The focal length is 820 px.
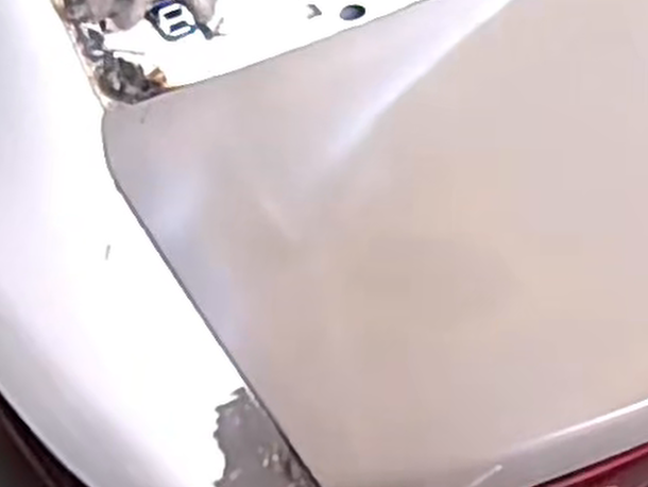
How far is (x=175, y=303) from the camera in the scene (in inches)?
22.91

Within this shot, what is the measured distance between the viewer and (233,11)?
726 millimetres

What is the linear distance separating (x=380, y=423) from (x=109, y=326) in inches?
7.95

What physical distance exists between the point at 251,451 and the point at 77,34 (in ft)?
1.224

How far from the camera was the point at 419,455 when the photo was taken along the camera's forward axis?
1.664 ft

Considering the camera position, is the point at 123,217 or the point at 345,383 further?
the point at 123,217

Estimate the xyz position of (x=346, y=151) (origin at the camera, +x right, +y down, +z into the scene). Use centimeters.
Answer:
(1.8, -6.6, 59.2)

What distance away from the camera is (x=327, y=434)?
512 millimetres

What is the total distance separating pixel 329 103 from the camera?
613mm

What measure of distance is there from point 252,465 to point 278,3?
1.331ft

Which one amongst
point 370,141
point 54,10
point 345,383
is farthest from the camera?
point 54,10

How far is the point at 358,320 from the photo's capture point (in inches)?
21.19

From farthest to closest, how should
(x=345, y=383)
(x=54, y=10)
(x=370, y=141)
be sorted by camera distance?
1. (x=54, y=10)
2. (x=370, y=141)
3. (x=345, y=383)

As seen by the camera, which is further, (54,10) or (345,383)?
(54,10)

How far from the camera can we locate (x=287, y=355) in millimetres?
535

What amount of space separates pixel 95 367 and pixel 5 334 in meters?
0.107

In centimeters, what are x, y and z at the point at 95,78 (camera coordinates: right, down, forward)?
(-17.3, -13.1, 68.4)

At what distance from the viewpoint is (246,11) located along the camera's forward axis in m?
0.726

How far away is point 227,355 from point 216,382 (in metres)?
0.017

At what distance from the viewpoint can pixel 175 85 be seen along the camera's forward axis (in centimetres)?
67.9

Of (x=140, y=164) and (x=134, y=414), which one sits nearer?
(x=134, y=414)

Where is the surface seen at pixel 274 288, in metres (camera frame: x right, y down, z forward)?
(-0.029, 0.028, 0.558)

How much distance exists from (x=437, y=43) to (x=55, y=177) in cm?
30.2
